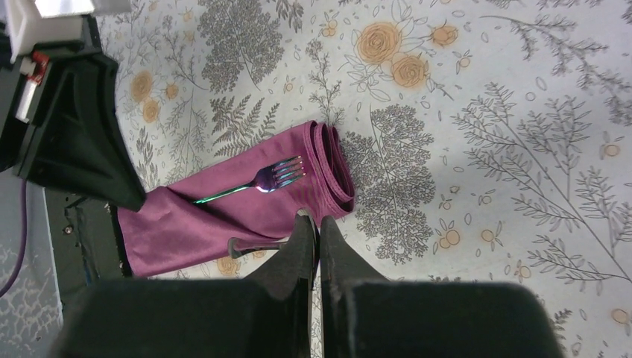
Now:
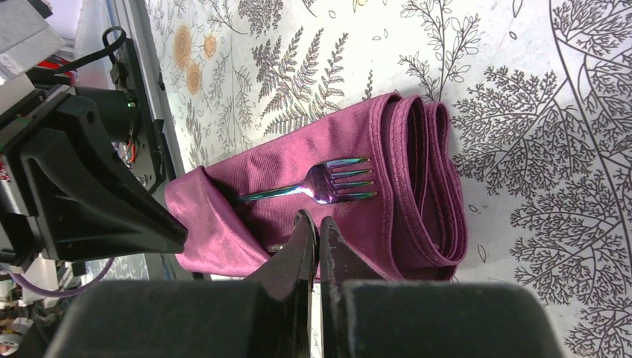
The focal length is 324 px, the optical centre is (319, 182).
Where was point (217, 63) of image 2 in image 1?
[177, 104]
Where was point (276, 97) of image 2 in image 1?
[226, 133]
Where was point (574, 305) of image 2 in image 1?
[378, 236]
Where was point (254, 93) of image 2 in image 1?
[209, 128]
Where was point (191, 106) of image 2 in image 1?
[144, 131]
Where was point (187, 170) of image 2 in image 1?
hidden
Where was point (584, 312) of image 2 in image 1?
[382, 238]
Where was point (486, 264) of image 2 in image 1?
[344, 223]
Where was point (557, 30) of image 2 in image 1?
[372, 120]
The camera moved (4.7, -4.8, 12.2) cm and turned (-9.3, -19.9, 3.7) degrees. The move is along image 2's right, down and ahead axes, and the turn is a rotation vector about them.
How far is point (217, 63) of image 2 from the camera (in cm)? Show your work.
Same point in image 1: (177, 104)
Lens distortion: small
With the camera's turn undone = (177, 104) rotated by (9.3, 19.9, -3.7) degrees = (288, 60)
Disparity in x = 288 - 217 = 71 px
Pixels from centre = 288 - 319 = -31 px
Depth = (focal length * move right - pixels from centre * move ahead) / disparity = (324 * 4.7 - (-31) * 12.2) / 71 = (1522.8 - (-378.2)) / 71 = 1901 / 71 = 26.8 cm
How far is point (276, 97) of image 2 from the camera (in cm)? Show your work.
Same point in image 1: (226, 133)
Lens distortion: small
With the camera's turn undone = (226, 133) rotated by (9.3, 19.9, -3.7) degrees = (335, 83)
Disparity in x = 335 - 276 = 59 px
Pixels from centre = 335 - 319 = 16 px
Depth = (focal length * move right - pixels from centre * move ahead) / disparity = (324 * 4.7 - 16 * 12.2) / 59 = (1522.8 - 195.2) / 59 = 1327.6 / 59 = 22.5 cm
